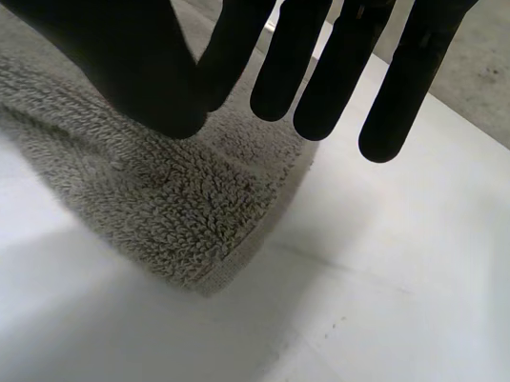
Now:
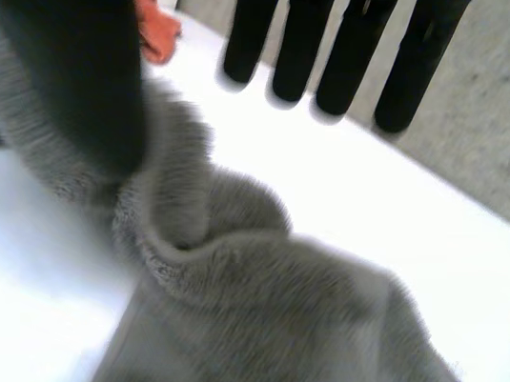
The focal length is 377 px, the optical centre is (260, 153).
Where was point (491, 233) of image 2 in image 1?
[463, 132]
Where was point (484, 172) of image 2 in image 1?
[462, 81]
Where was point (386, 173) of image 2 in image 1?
[373, 74]
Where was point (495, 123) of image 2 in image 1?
[478, 33]
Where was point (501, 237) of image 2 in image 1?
[472, 136]
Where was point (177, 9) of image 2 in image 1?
out of view
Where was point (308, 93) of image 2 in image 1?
hidden
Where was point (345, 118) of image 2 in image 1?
hidden
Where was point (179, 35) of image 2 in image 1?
out of view
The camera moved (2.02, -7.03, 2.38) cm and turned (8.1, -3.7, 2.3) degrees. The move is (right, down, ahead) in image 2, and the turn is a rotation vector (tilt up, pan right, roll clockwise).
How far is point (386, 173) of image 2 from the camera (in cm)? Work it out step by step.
Match in image 1: (373, 74)
Lens distortion: small
Without the rotation = (373, 74) rotated by (-8.1, 3.7, -2.3) degrees = (395, 122)
Parallax in y = 122 − 173 = -51 px
Pixels from centre = 122 − 153 = -31 px
Depth = (focal length × move down − pixels from centre × move ahead) / parallax = (377 × (-7.03) − (-31) × 2.38) / (-51) = (-2650.31 − (-73.78)) / (-51) = -2576.53 / (-51) = 50.5 cm
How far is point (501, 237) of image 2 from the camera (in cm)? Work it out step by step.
Match in image 1: (472, 136)
Lens distortion: small
Without the rotation = (472, 136) rotated by (-8.1, 3.7, -2.3) degrees = (506, 180)
Parallax in y = 180 − 237 = -57 px
Pixels from centre = 180 − 153 = 27 px
Depth = (focal length × move down − pixels from centre × move ahead) / parallax = (377 × (-7.03) − 27 × 2.38) / (-57) = (-2650.31 − 64.26) / (-57) = -2714.57 / (-57) = 47.6 cm
